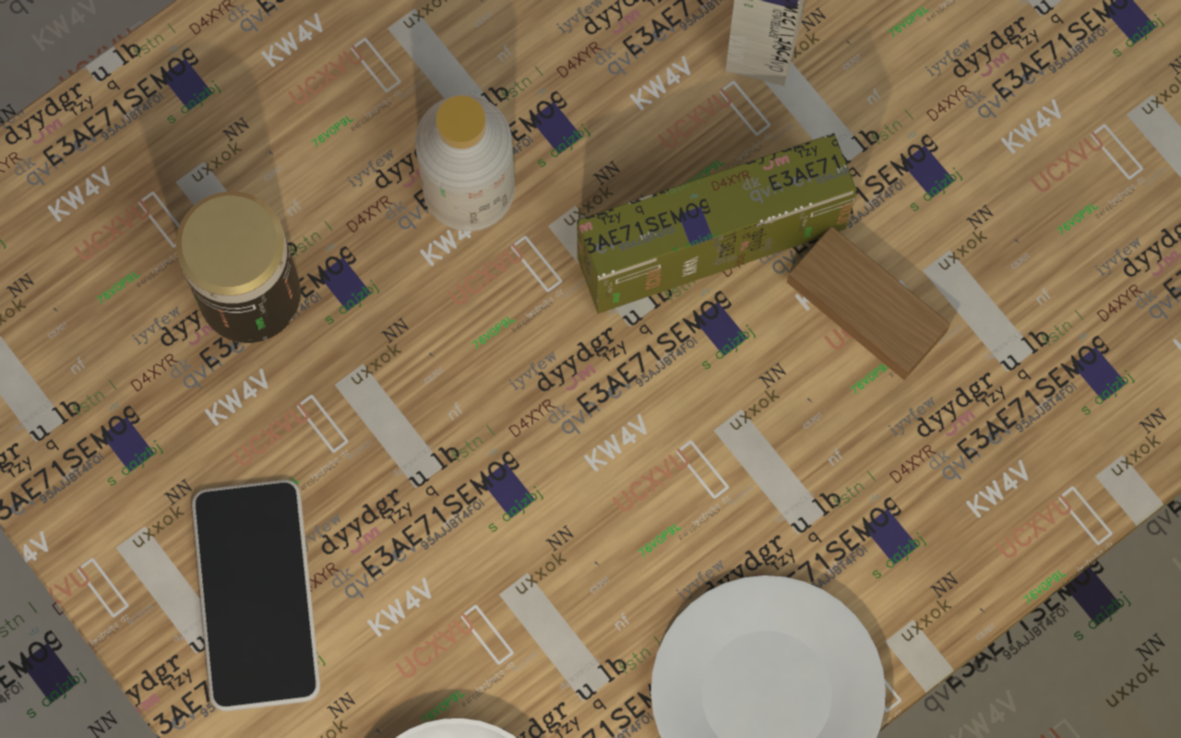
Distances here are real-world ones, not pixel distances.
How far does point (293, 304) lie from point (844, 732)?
439mm

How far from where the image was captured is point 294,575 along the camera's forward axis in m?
1.98

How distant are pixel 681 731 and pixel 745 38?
0.44 m

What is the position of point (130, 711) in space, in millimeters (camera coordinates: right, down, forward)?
(-410, 306, 2823)

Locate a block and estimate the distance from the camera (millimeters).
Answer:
[867, 303], 2014 millimeters

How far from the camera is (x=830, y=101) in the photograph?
6.793 ft

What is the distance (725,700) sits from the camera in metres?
1.97

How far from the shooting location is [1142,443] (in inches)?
79.29

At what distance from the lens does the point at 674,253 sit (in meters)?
1.96

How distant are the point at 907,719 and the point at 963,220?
0.87 meters

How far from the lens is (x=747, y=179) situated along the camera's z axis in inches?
77.45

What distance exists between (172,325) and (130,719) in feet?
2.85

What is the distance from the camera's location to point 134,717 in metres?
2.82

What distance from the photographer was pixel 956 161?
6.760 feet

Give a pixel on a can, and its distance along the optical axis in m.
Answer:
(239, 267), 1.915 m

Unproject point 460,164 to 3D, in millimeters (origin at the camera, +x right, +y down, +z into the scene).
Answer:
(-80, -126, 1944)

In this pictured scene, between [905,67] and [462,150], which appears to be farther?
[905,67]
